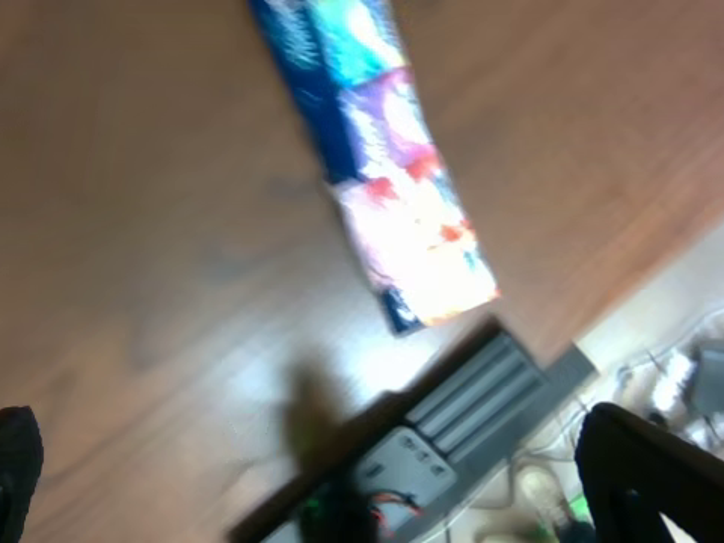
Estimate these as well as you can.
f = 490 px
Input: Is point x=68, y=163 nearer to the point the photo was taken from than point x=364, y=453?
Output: Yes
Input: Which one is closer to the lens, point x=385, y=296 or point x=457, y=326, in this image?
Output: Point x=385, y=296
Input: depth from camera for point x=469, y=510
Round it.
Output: 0.44 meters
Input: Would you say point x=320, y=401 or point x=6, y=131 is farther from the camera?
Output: Point x=320, y=401
